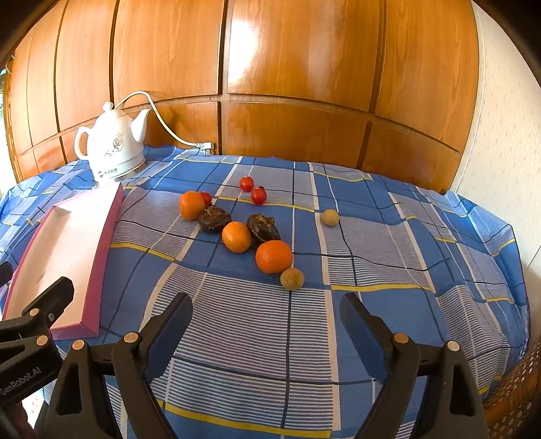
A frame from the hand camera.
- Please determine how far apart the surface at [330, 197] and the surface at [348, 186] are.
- About 81 mm
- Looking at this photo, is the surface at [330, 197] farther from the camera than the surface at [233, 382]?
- Yes
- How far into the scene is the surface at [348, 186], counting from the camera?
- About 425 mm
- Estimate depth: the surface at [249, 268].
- About 236 mm
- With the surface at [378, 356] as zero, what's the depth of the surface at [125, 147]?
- About 296 mm
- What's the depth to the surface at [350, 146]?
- About 491 mm
